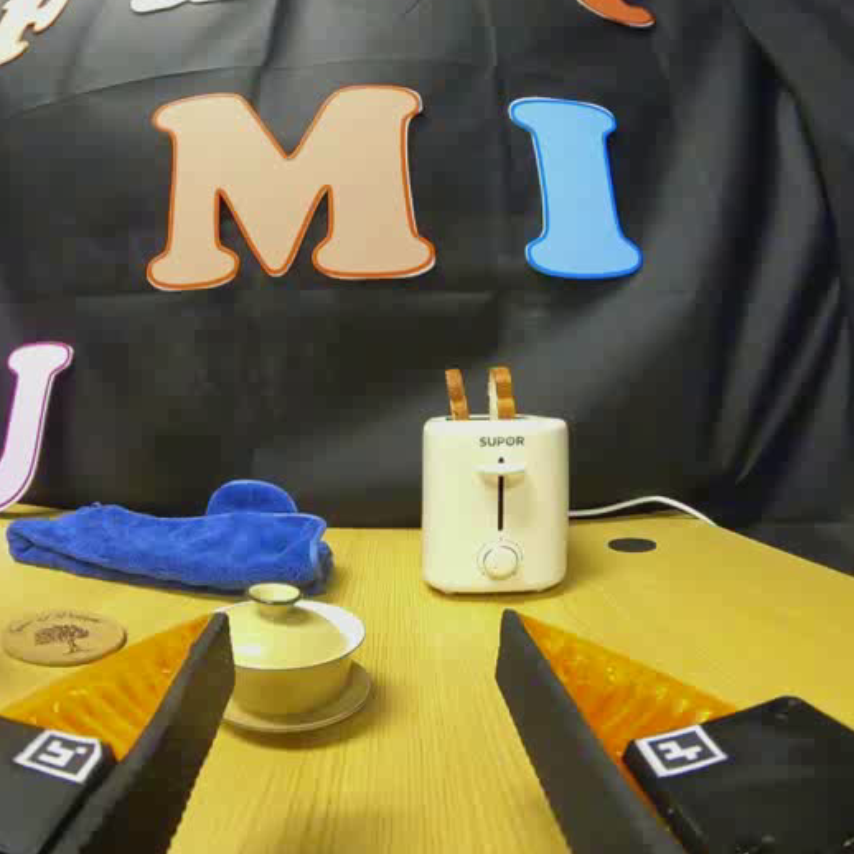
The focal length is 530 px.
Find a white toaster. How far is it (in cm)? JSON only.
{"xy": [495, 502], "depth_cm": 43.4}
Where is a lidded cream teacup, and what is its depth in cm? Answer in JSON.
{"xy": [290, 655], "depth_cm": 22.7}
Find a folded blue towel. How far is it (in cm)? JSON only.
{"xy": [175, 543], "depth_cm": 49.9}
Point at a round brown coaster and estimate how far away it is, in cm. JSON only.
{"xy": [65, 635], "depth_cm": 31.3}
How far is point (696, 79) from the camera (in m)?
0.652
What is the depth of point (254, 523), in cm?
52.3
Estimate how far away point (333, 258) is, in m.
0.684
